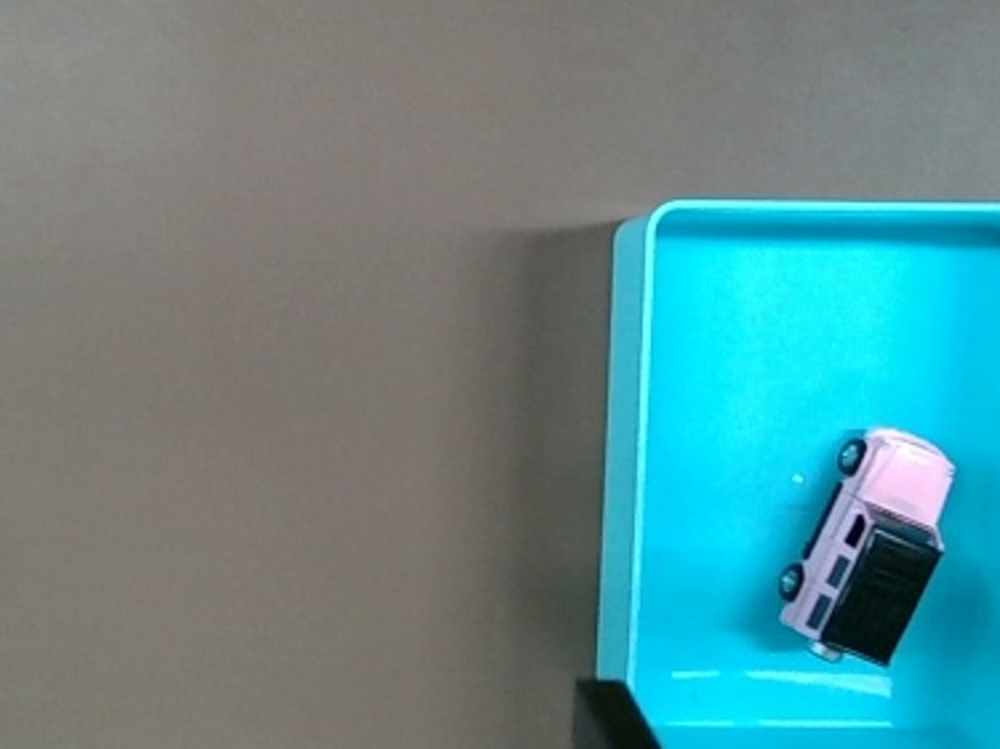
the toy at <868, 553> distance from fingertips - 44.6 cm.
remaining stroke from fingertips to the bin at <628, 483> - 30.1 cm.
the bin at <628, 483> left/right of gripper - Right.
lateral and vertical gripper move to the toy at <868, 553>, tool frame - 27.5 cm right; 9.4 cm down.
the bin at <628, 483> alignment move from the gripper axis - 14.1 cm right; 4.7 cm down.
